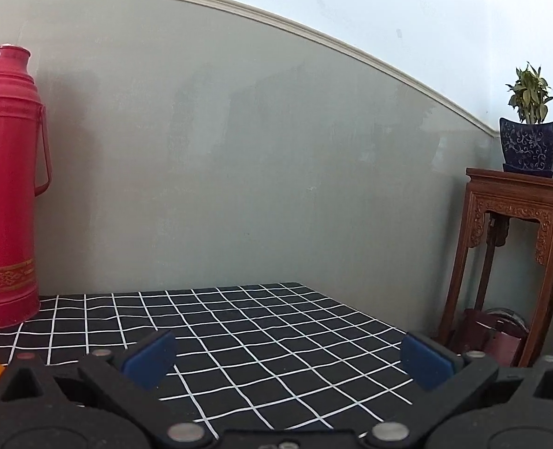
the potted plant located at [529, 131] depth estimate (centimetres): 72.8
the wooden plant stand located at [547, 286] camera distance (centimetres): 65.4
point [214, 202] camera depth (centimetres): 60.1
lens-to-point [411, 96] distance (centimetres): 84.9
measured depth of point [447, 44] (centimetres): 93.5
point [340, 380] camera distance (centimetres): 32.6
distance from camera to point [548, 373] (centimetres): 6.3
